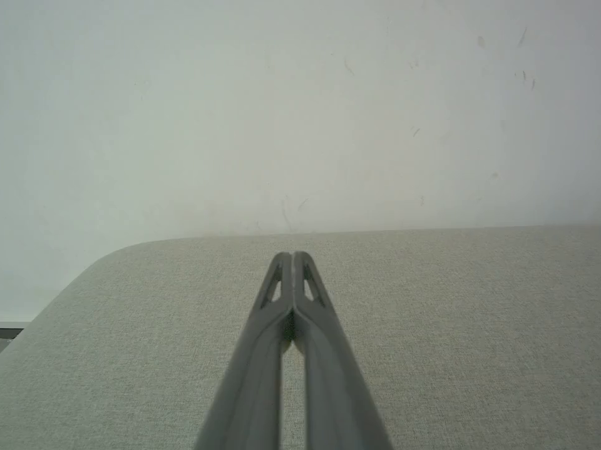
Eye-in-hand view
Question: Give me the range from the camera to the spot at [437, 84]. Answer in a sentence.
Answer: The range from the camera to the spot at [437, 84] is 0.466 metres.

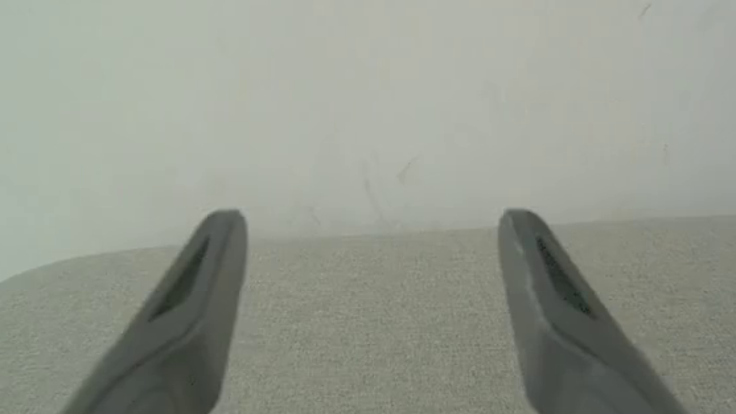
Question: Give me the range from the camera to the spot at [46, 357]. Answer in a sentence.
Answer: The range from the camera to the spot at [46, 357] is 0.382 metres.

